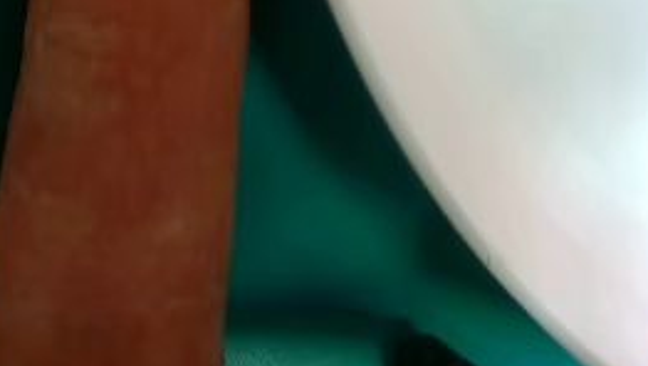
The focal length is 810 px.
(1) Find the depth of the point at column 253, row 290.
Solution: Around 4 inches.
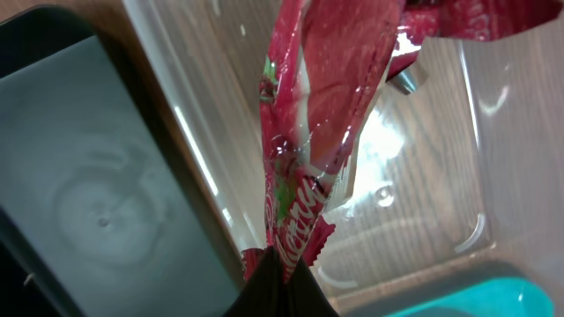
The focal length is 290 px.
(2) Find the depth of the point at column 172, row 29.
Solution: Around 8 inches.
